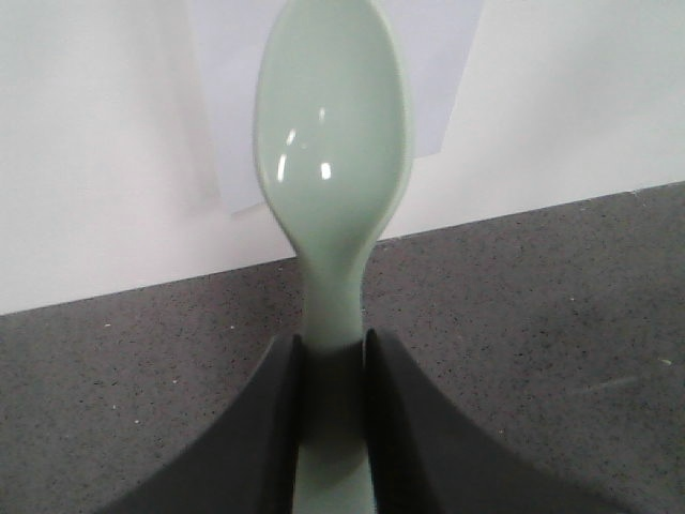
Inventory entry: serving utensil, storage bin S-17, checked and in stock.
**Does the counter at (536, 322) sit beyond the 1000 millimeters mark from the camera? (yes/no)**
No.

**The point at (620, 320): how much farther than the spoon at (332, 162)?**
394 millimeters.

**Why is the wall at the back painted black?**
The wall at the back isn't black; it is white.

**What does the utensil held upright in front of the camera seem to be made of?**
It seems to be made of smooth, shiny plastic.

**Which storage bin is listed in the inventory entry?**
Bin S-17

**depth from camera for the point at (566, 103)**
485 millimeters.

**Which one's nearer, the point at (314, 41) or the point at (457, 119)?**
The point at (314, 41).

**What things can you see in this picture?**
A spoon, dark gripper fingers, a dark speckled surface, a white wall and a pale sheet.

